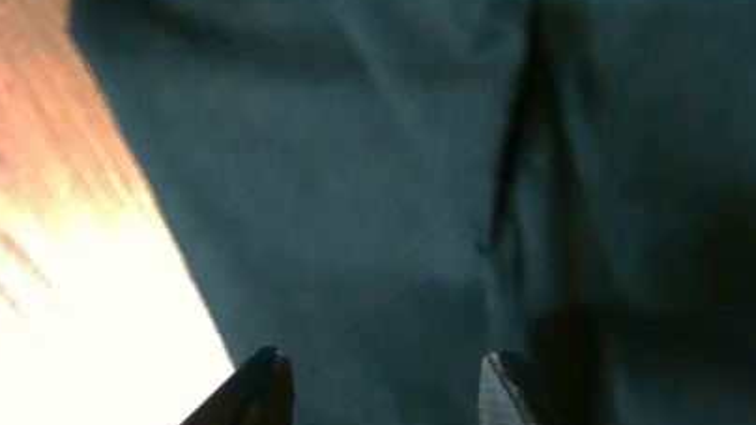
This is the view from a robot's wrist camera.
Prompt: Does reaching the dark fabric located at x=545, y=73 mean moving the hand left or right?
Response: Right.

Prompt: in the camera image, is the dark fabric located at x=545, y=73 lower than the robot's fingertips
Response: No.

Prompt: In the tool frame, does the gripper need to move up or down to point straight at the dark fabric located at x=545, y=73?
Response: Up.

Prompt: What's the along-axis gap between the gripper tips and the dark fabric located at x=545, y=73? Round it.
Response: 4 centimetres.

